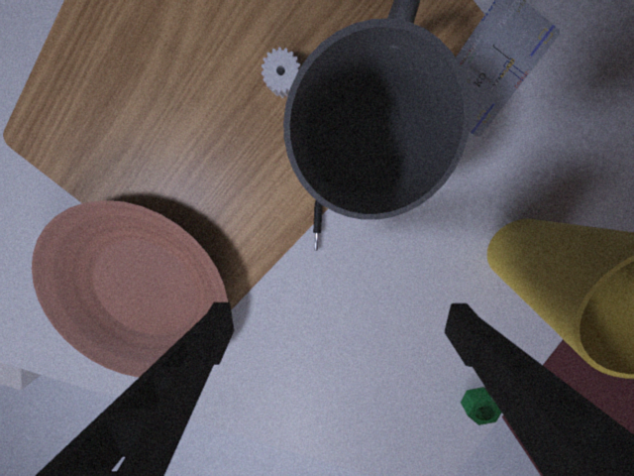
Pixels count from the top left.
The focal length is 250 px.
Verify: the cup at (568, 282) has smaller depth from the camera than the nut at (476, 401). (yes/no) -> Yes
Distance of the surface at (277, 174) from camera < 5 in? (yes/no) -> No
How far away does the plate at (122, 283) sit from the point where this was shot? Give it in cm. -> Roughly 26.3 cm.
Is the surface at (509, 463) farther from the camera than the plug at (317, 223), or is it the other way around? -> That's the surface at (509, 463).
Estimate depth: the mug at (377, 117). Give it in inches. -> 8.1 in, roughly.
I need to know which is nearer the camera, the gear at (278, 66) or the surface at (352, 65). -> The surface at (352, 65) is the nearer one.
